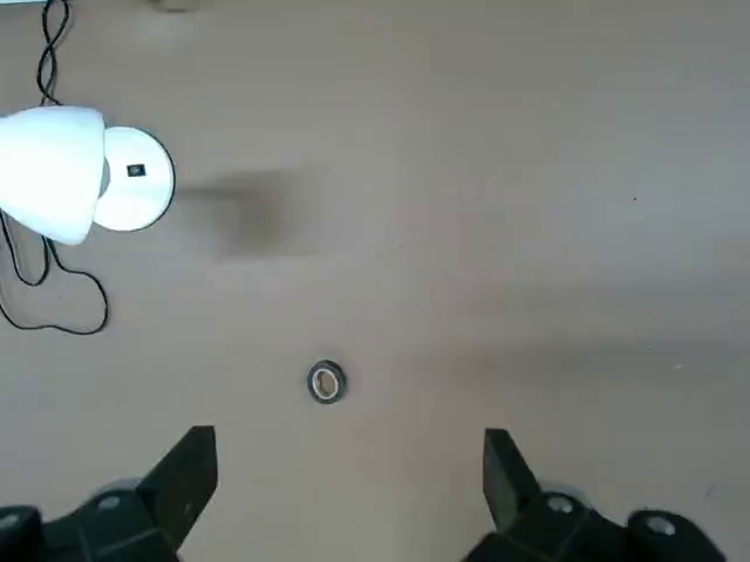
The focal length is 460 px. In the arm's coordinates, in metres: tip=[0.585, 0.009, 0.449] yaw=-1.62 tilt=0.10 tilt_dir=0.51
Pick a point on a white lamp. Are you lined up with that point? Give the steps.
White lamp: at (74, 172)
Going straight down, the gripper lands at: (395, 312)
Offset right in the image ≈ -0.228 m
Offset up in the image ≈ 0.130 m
Image right, in the arm's axes = (cos(yaw), sin(yaw)) = (cos(-1.62), sin(-1.62)) = (-0.049, -0.999)
Image up, in the arm's axes = (-sin(yaw), cos(yaw)) = (0.999, -0.049)
Move = offset right · image right + offset up · image up = -0.228 · (-0.049, -0.999) + 0.130 · (0.999, -0.049) = (0.141, 0.221) m
New position = tip + move = (0.585, 0.009) + (0.141, 0.221) = (0.726, 0.230) m
Length of the move = √(0.141² + 0.221²) = 0.262 m
Lined up (within 0.02 m)? 0.262 ≥ 0.02, so no
